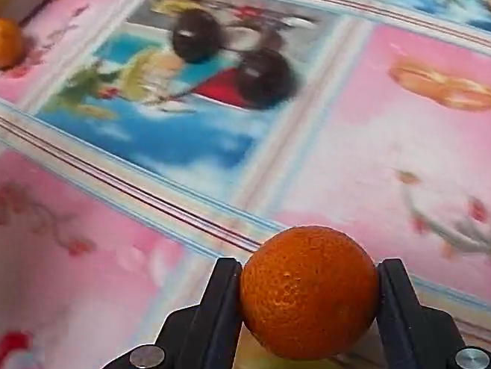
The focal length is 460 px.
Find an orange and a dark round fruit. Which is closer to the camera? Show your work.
Orange: pixel (309, 285), depth: about 10.2 cm
Dark round fruit: pixel (197, 36), depth: about 22.0 cm
Depths: 10.2 < 22.0
Closer to the camera: orange
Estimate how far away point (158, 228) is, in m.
0.175
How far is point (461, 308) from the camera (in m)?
0.149
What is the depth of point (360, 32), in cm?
23.6
